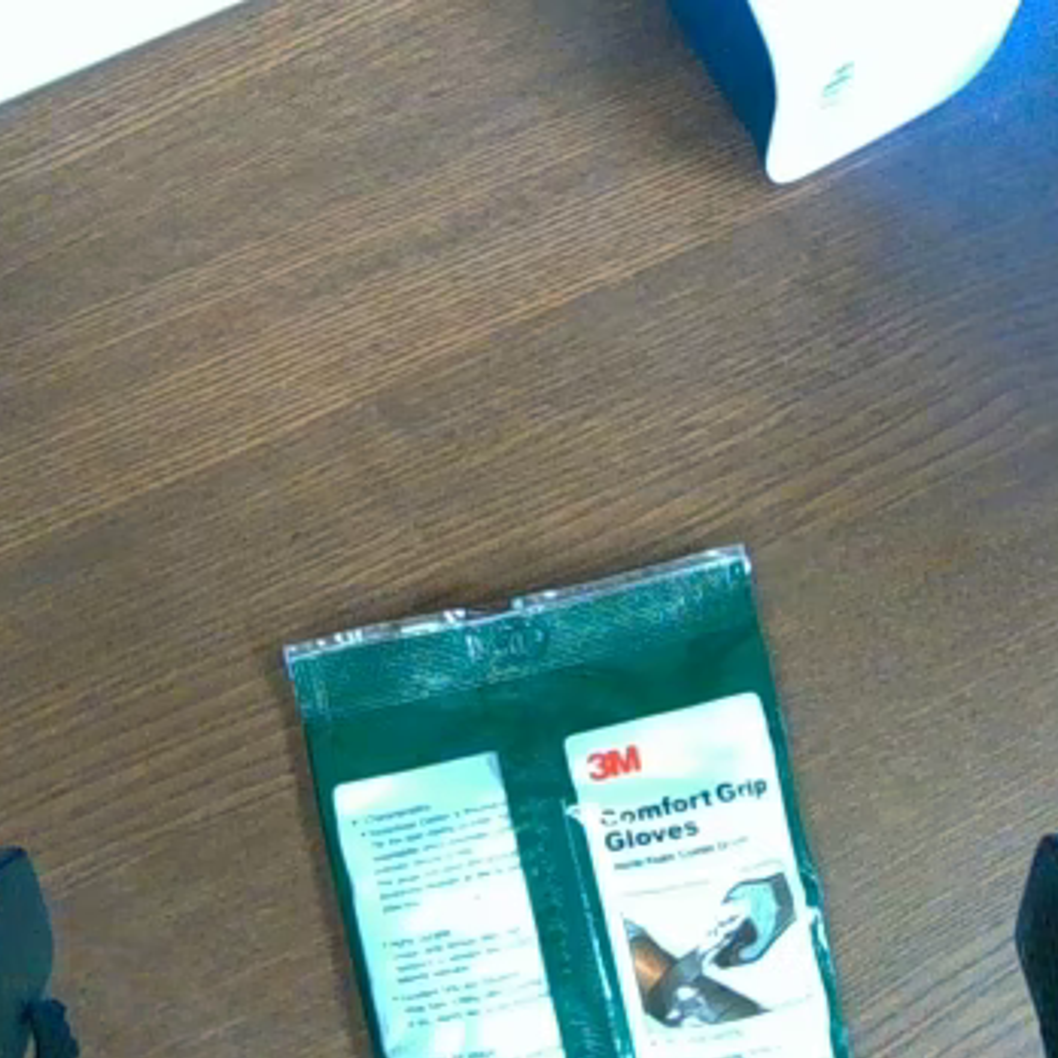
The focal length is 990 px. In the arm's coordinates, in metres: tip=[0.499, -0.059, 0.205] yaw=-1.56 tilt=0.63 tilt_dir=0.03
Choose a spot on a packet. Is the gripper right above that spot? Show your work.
Packet: pixel (576, 871)
Where the gripper would land: (550, 781)
Gap right in the image ≈ 0.008 m
Gap up in the image ≈ -0.025 m
Image right, in the arm's axes = (cos(yaw), sin(yaw)) = (cos(-1.56), sin(-1.56)) = (0.011, -1.000)
Image up, in the arm's axes = (-sin(yaw), cos(yaw)) = (1.000, 0.011)
Move = gap right × image right + gap up × image up = 0.008 × (0.011, -1.000) + (-0.025) × (1.000, 0.011) = (-0.025, -0.008) m
Target = tip + move = (0.499, -0.059) + (-0.025, -0.008) = (0.474, -0.067) m
Length of the move = √((-0.025)² + (-0.008)²) = 0.026 m
Lined up (within 0.02 m)? 0.026 ≥ 0.02, so no
